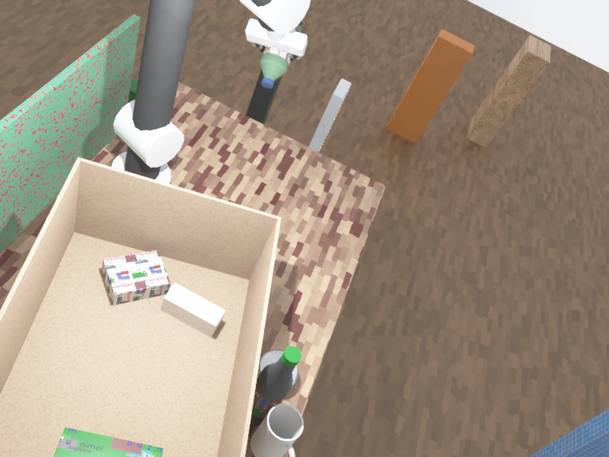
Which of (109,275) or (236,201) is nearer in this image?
(109,275)

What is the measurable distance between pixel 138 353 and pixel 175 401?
0.118 meters

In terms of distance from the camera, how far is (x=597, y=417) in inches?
75.25

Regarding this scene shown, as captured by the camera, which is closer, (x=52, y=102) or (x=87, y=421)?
(x=87, y=421)

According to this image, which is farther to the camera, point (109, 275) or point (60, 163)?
point (60, 163)

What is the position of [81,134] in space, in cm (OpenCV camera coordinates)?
(-59.5, -25.1, 163.5)

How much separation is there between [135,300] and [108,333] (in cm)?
9.1

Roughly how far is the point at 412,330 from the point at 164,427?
162.5cm

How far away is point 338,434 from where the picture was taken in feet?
7.073

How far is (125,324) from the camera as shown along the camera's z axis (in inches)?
47.28

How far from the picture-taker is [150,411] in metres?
1.110

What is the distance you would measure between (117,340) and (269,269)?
0.328m

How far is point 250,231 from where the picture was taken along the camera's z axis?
49.07 inches

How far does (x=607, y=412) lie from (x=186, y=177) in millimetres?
1447

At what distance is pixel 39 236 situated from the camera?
3.318 ft

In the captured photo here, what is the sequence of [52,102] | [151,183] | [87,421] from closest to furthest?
[87,421] → [151,183] → [52,102]

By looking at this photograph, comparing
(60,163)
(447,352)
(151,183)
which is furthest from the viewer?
(447,352)

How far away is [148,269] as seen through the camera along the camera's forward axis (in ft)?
4.098

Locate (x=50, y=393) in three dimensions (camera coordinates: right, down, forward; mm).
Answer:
(-445, 289, 1073)

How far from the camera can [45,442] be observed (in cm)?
102.0

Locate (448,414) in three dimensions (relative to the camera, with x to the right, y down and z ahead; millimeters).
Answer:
(556, 718, 2359)

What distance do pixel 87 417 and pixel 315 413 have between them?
123.0 centimetres

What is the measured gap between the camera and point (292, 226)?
1.518 meters
